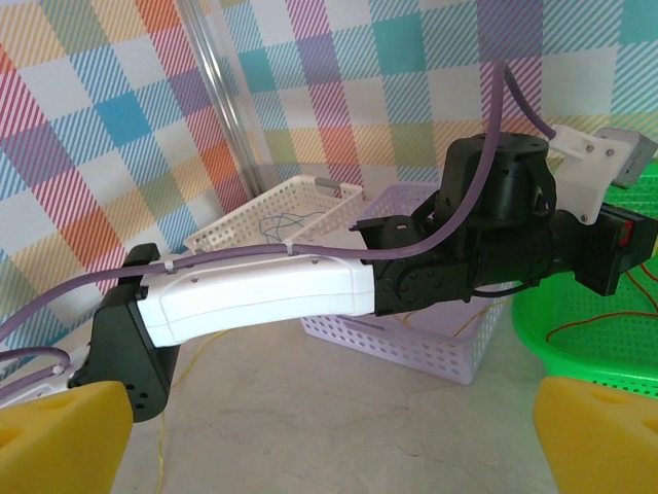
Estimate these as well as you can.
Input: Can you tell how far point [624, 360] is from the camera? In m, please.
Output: Looks like 0.418 m.
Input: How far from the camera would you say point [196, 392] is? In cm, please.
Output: 54.1 cm or so.
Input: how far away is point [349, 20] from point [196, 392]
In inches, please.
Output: It comes to 25.6 in.
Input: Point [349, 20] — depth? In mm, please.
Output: Its depth is about 700 mm.
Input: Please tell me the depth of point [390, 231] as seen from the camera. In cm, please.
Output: It's 33.8 cm away.
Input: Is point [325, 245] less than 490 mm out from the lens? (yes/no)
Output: Yes
